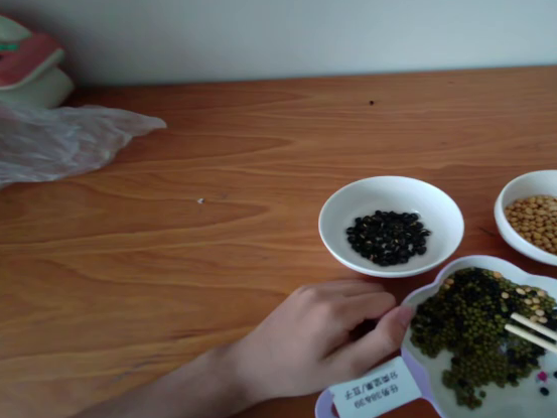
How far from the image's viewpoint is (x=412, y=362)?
0.190 meters

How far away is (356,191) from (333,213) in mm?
33

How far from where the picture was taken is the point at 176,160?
42.6cm

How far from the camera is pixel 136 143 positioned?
45.9cm

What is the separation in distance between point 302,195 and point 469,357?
24.4cm

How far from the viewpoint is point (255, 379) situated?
0.695ft

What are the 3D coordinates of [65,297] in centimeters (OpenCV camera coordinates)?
(-17.4, 10.1, 34.4)

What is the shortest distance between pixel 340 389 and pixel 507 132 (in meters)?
0.394

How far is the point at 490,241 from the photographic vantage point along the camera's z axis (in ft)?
0.845

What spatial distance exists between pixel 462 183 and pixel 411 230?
0.099 meters

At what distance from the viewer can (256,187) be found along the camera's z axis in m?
0.369

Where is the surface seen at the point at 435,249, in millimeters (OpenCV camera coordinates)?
(135, 48, 249)

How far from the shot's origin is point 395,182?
258 mm

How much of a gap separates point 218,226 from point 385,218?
16.8 cm

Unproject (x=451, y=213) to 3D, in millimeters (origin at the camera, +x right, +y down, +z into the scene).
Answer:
(141, 6, 232)

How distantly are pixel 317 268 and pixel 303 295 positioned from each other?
65 mm

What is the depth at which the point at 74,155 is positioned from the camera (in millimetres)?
432

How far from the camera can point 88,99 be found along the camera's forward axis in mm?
538
